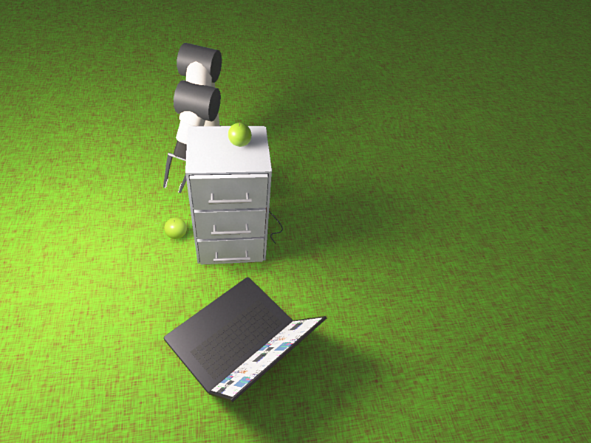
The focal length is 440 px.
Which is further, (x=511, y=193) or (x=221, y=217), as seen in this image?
(x=511, y=193)

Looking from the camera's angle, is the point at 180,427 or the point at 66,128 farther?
the point at 66,128

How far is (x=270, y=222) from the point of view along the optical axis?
1.638 metres

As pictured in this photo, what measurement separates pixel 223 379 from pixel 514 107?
6.649ft

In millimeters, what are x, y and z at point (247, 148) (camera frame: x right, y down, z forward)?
(-137, -209, 1260)

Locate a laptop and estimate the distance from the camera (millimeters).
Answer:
[237,340], 1310 millimeters

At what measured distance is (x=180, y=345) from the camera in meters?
1.285

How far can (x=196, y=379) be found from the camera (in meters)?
1.231

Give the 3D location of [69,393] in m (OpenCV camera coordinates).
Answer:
(-0.607, 0.464, 1.180)

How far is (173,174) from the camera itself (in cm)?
175.5

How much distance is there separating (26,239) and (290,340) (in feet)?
3.232

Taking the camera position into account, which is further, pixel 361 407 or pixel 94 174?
pixel 94 174

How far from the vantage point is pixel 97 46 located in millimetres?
2323

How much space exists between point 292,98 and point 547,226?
127.6 cm

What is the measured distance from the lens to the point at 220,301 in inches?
54.72

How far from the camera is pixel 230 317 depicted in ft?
4.450

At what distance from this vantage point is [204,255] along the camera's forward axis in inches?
56.66

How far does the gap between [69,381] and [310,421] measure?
2.191ft
